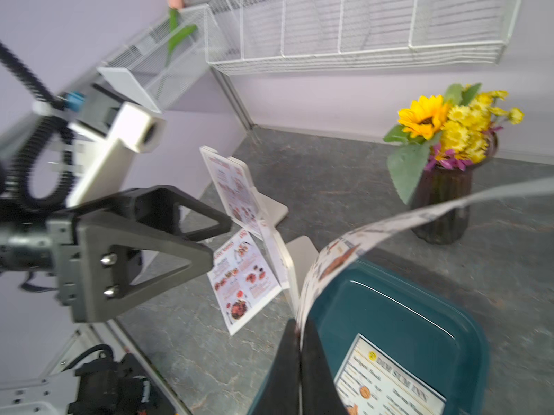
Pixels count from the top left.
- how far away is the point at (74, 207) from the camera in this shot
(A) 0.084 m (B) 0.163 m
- (B)
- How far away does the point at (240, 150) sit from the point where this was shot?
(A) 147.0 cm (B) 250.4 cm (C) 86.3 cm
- (C)
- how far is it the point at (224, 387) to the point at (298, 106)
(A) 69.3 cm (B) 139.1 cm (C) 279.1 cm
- (A)
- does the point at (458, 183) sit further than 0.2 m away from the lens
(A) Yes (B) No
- (A)
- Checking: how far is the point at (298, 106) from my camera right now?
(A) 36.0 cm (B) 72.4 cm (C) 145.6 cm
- (B)
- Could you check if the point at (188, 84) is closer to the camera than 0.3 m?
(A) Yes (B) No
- (B)
